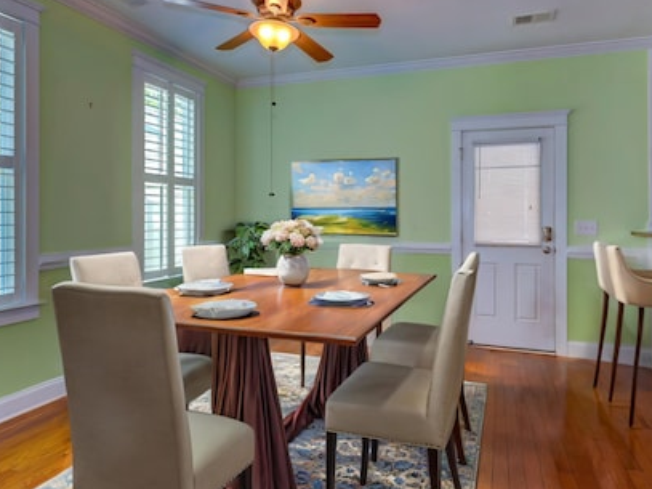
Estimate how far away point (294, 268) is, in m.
2.557
